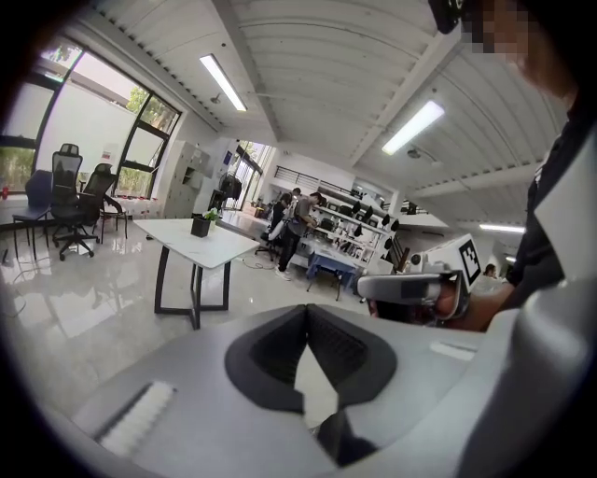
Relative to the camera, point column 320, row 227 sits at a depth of 10 ft.
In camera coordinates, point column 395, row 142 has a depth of 5 ft.
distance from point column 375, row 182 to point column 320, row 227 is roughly 6 ft
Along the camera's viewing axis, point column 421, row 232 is 16 ft out.
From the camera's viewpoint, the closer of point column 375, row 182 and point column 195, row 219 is point column 195, row 219.
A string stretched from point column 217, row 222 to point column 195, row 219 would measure 10 ft.
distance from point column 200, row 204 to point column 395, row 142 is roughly 14 ft
